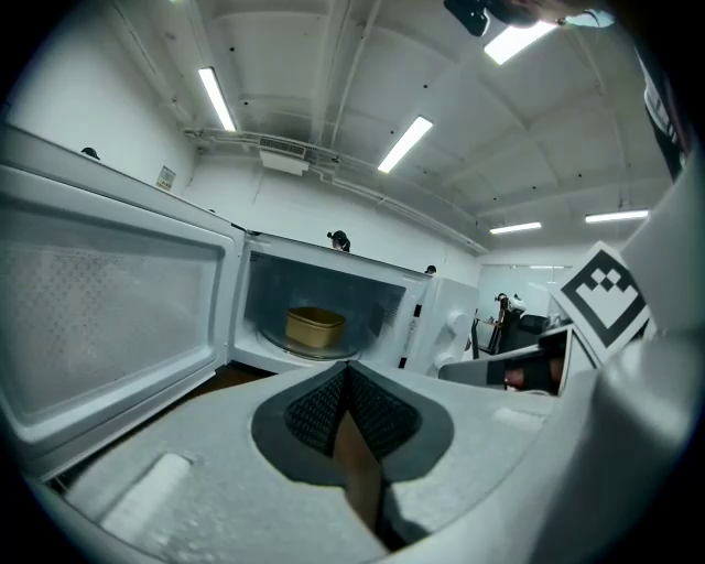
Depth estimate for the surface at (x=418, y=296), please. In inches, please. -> about 11.4 inches
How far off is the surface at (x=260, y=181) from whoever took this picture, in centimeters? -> about 319.9 centimeters
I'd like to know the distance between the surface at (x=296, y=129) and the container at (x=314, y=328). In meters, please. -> about 3.904 meters
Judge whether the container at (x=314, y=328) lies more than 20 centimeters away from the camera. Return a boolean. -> true
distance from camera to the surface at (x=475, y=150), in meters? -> about 2.177 meters
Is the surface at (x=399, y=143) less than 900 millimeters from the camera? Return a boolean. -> false
